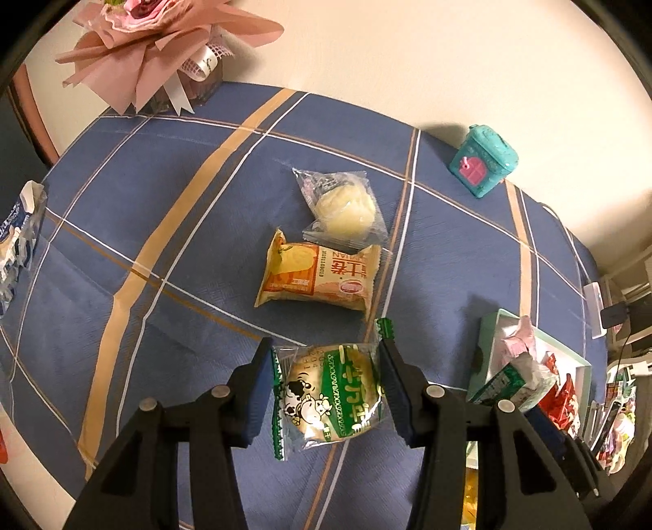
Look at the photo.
In terms of distance to the camera, between the orange bread packet near <320, 275> and the round biscuit packet near <332, 397> the larger belongs to the orange bread packet.
The blue checked tablecloth near <171, 228> is at a depth of 21.6 centimeters.
The spot at pixel <481, 100> appears at a camera distance of 25.7 centimeters.
From the lens, the spot at pixel <277, 422> is about 9.7 centimeters away.
The additional distance from the camera to the spot at pixel <287, 223>, beyond the spot at pixel <312, 395>, is 13.7 centimeters.
In the comparison between the pale bun near <342, 208> and the spot at pixel <285, 90>, the closer to the camera is the pale bun near <342, 208>.
